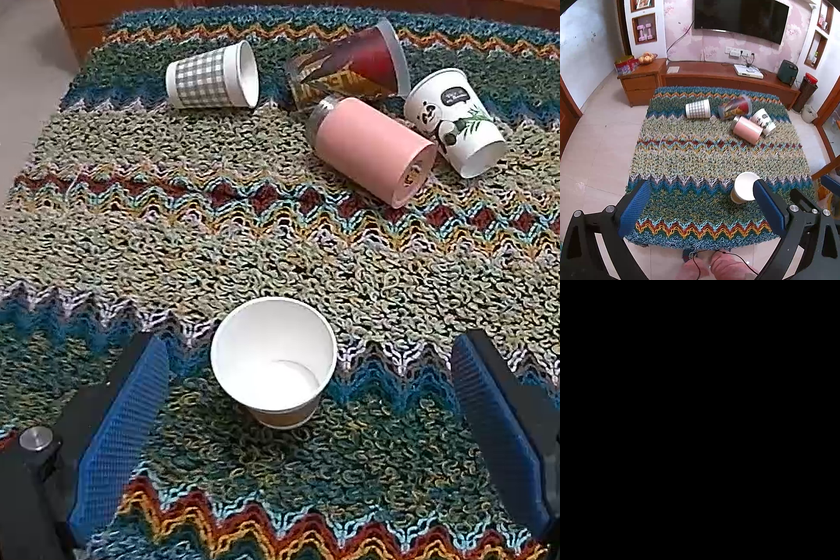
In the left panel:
1. Do you know how wide the checked cup located at (215, 75) is (centimeters)?
6.1
2. In terms of depth, which comes first from the camera: the white paper cup located at (275, 361) or the red patterned cup located at (351, 68)?
white paper cup
